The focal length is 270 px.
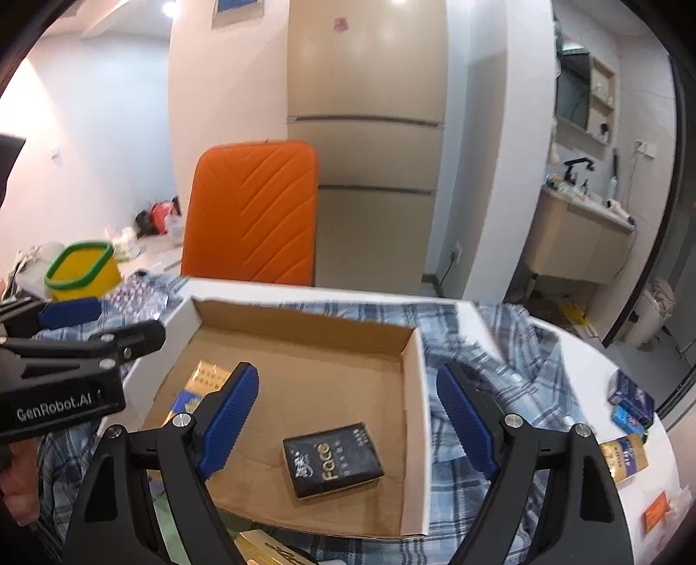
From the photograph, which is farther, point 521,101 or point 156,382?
point 521,101

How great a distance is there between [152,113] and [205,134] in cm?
185.1

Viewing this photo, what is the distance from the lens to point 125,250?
70.19 inches

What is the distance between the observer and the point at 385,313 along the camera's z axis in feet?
1.06

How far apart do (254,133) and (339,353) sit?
1375 mm

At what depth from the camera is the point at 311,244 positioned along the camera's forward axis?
1.579 ft

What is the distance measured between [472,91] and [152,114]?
3.07m

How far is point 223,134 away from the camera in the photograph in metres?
1.17

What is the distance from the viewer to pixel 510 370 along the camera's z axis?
0.24 metres

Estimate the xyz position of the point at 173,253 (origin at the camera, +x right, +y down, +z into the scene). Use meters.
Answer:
(-1.513, -0.348, 1.943)

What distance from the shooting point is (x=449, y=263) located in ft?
4.50

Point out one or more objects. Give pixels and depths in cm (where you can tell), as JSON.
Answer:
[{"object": "blue plaid shirt", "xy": [492, 361]}, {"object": "shallow cardboard box", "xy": [411, 391], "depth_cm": 20.7}]

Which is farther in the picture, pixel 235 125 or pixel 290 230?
pixel 235 125

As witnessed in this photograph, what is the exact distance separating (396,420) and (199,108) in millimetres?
1677

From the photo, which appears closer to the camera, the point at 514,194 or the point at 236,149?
the point at 236,149

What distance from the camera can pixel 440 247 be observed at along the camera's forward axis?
60.14 inches

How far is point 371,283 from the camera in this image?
109.0 cm

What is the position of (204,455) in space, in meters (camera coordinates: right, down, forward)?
(-0.043, 0.049, 0.061)
